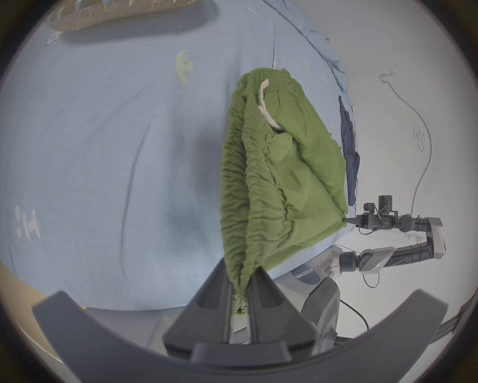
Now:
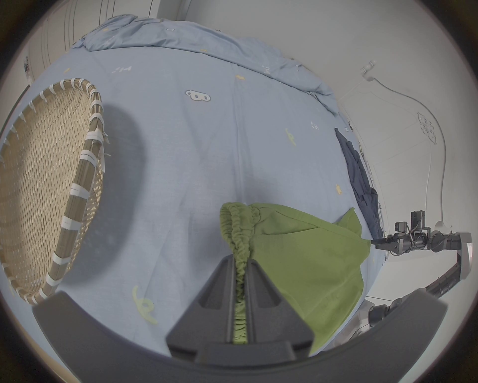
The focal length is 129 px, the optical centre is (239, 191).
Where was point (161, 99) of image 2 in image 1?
[229, 0]
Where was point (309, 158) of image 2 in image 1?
[316, 87]
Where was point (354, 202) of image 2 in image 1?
[341, 147]
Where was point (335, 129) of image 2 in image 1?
[339, 96]
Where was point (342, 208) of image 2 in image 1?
[333, 139]
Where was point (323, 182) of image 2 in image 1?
[322, 108]
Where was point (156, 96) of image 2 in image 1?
out of view
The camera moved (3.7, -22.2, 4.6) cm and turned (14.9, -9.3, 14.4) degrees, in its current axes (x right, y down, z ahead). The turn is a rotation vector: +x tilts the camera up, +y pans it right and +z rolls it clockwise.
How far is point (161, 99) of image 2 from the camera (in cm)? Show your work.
In image 1: (229, 0)
Lens distortion: too large to triangulate
Depth by eye ≈ 18.1 cm
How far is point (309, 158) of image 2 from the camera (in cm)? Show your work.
In image 1: (316, 87)
Lens distortion: too large to triangulate
Depth by eye ≈ 30.6 cm
